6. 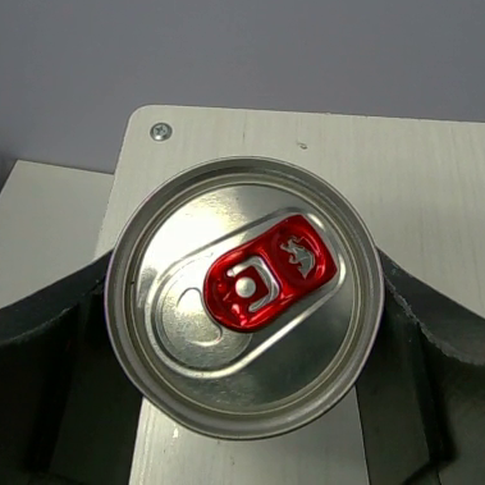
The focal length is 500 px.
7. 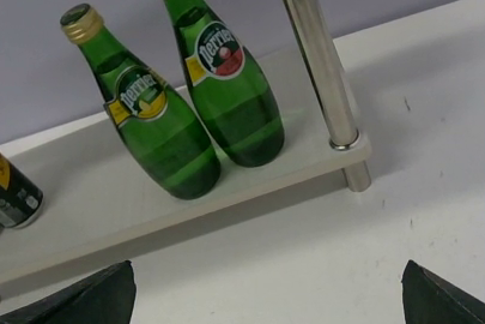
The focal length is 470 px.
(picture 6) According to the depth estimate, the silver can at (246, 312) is 10.4cm from the camera.
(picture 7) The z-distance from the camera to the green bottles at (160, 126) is 38.6cm.
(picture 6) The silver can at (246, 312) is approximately 5.7cm in width.
